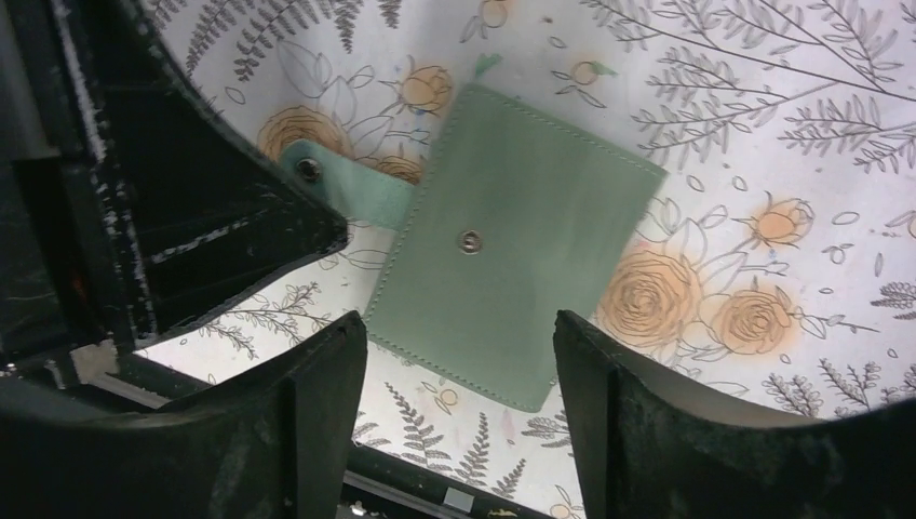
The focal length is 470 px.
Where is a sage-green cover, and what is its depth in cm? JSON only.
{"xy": [529, 183], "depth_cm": 17.4}
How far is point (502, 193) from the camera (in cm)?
17.6
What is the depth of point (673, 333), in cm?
18.4
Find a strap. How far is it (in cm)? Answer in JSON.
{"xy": [367, 195], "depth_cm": 18.6}
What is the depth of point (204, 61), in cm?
18.2
